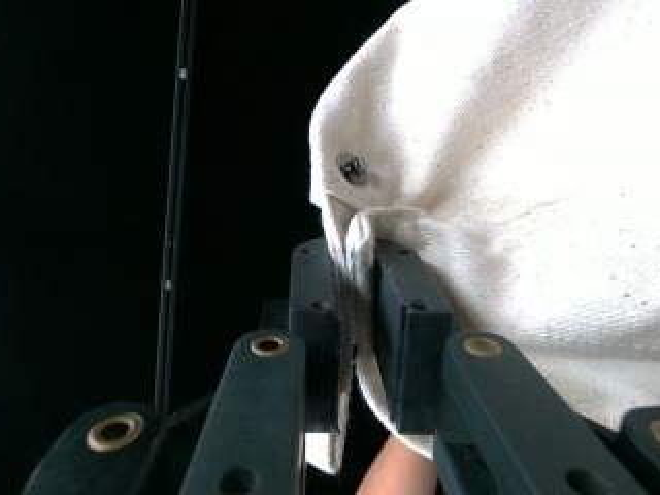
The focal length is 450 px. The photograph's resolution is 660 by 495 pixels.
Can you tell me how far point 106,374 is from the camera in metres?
1.20

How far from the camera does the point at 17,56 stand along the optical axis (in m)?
1.04

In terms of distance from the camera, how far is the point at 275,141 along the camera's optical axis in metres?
1.26

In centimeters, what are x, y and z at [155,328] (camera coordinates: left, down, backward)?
(48.2, 22.5, -122.0)

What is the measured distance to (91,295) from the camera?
116.4 cm

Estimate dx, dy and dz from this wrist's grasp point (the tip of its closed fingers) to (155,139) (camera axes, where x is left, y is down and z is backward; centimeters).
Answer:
(46.1, -29.0, -104.2)

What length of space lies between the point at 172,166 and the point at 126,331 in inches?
18.34

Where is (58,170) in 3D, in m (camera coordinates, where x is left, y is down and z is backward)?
(0.685, -0.196, -1.101)

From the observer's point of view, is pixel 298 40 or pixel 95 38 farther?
pixel 298 40

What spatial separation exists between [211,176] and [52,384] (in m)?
0.70

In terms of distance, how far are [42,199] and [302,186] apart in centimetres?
68.1

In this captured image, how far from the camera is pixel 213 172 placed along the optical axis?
1216 millimetres

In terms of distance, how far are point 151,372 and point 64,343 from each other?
0.24m

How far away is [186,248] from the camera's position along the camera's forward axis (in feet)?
3.99

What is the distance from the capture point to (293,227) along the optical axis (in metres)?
1.31

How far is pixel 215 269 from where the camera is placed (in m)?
1.25

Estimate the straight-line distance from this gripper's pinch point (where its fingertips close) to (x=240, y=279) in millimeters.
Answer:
1198

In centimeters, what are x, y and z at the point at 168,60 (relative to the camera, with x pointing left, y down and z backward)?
(41.9, -48.3, -113.8)

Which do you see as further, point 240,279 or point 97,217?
point 240,279

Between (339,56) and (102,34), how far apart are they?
0.63 m

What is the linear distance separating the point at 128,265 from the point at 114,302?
108 millimetres

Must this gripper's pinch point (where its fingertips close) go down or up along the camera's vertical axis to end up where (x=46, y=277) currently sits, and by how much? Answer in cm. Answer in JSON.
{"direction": "down", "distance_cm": 7.1}

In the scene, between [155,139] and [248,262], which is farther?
[248,262]

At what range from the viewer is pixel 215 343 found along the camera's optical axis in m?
1.28
